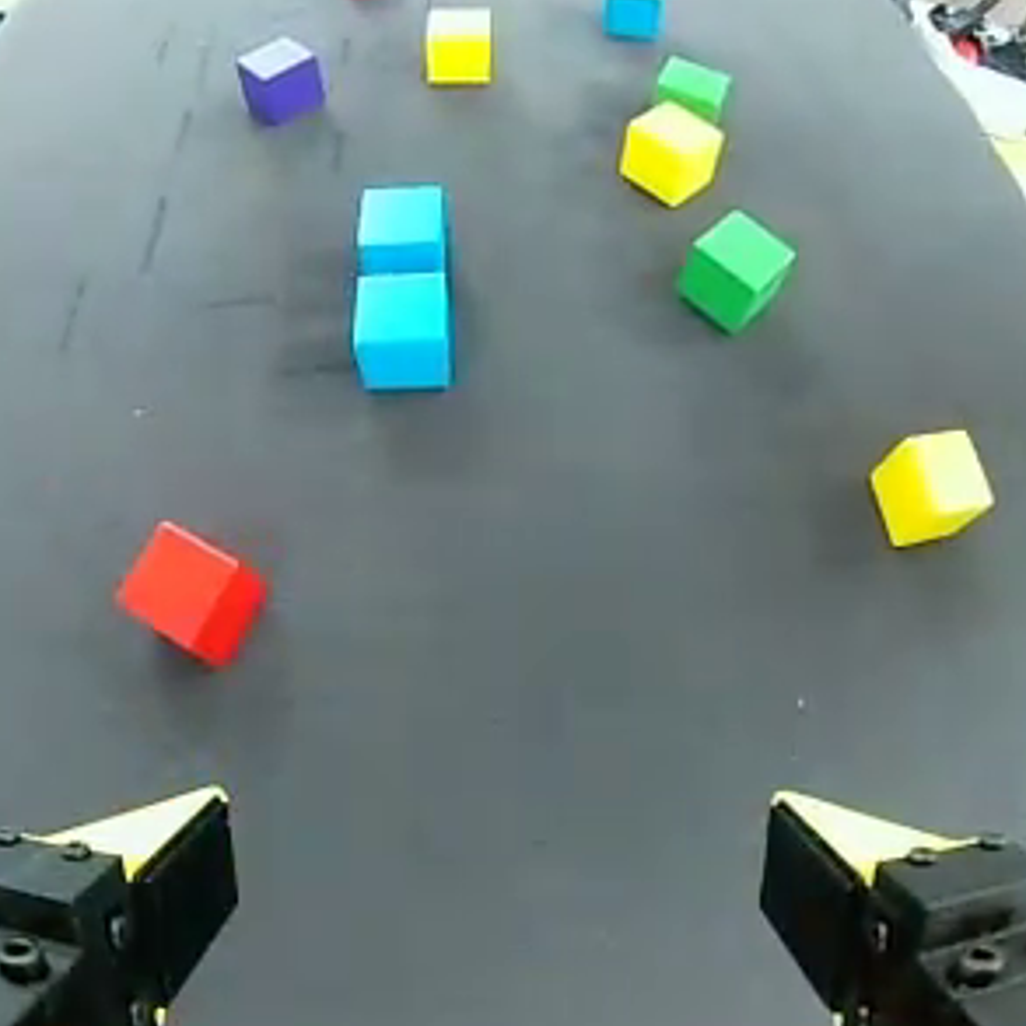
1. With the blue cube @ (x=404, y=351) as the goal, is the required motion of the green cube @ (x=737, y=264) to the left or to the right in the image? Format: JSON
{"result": "left"}
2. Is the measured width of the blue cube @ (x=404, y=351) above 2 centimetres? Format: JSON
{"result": true}
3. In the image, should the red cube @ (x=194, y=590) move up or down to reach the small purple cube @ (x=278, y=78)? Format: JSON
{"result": "up"}
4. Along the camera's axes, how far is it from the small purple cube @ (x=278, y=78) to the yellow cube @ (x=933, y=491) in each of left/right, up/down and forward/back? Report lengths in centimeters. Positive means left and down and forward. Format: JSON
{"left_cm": -24.7, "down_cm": 19.9, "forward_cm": -7.2}
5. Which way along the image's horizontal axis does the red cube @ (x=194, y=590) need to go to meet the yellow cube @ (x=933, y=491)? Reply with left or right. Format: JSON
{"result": "right"}
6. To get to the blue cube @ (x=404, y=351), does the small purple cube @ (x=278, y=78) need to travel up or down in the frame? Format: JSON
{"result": "down"}
